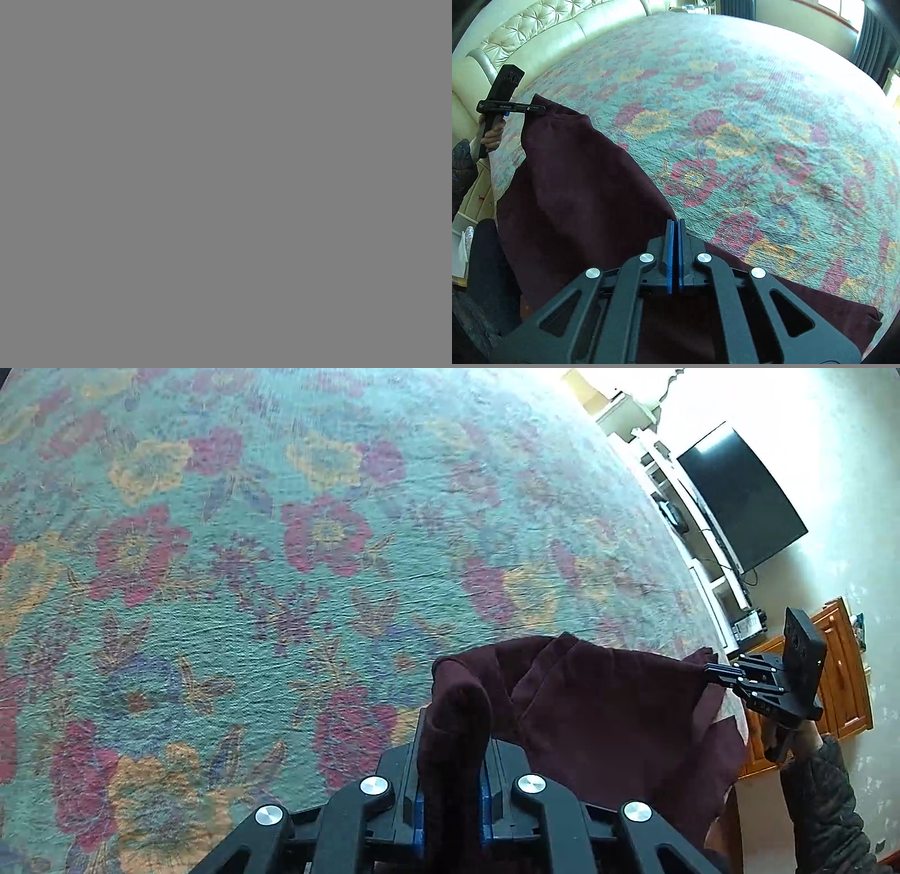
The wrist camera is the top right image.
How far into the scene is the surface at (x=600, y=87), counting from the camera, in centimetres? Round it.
35
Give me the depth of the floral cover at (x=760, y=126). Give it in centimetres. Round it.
25
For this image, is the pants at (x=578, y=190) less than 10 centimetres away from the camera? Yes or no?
no
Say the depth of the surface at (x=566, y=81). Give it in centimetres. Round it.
42
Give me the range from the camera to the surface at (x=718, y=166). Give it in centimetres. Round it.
22
